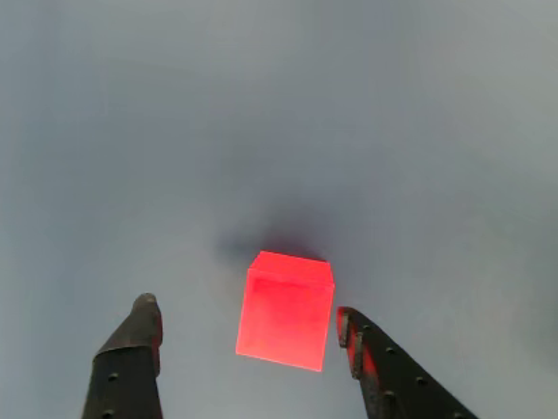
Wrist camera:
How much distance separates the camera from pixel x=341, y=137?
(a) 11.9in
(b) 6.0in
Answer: b
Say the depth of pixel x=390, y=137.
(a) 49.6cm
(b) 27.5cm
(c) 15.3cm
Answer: c
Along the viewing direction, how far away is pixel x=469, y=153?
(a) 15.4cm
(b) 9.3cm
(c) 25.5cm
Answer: a
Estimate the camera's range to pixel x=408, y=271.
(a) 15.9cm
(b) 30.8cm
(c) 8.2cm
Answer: a
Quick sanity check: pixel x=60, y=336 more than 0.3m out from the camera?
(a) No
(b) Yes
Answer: a
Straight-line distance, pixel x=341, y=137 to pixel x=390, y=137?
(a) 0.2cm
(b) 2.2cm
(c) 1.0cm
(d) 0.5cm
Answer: b
